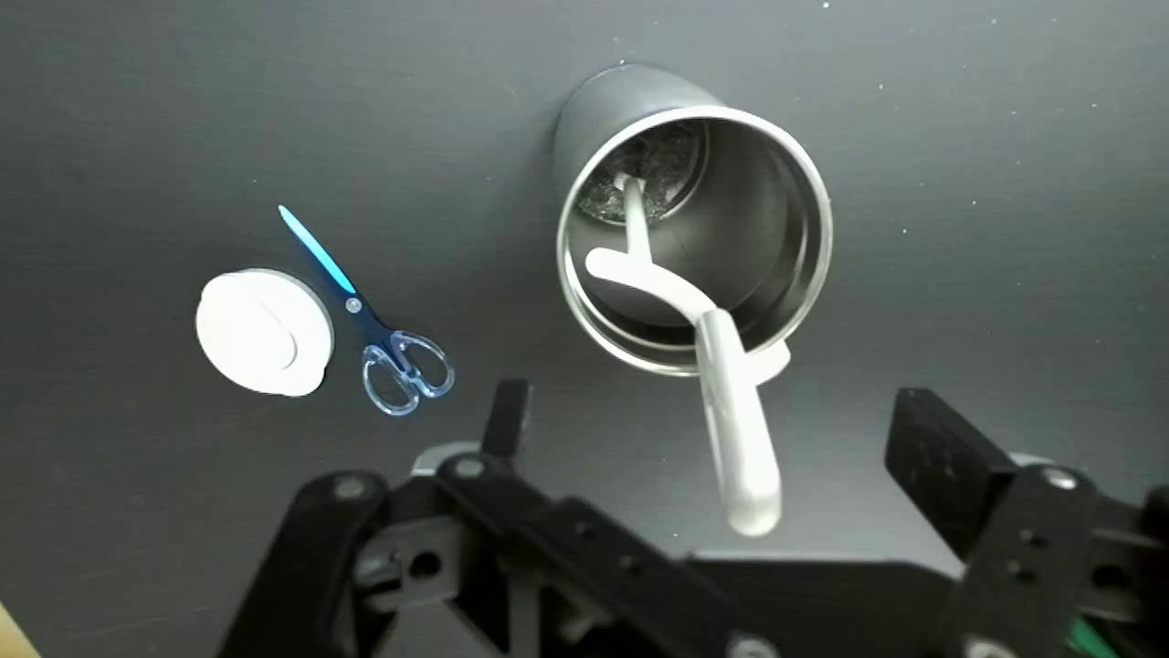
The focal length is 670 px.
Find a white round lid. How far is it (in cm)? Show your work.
Pixel: (261, 316)
Endpoints: (196, 322), (333, 339)
Size in the image = sqrt((333 - 196)**2 + (339 - 322)**2) = 138 px
True size ~ 8.8 cm
Distance = focal length * true size / size in the image = 670 * 8.8 / 138 = 42.7 cm
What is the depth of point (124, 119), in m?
0.401
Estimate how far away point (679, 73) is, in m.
0.399
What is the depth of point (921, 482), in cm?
14.7
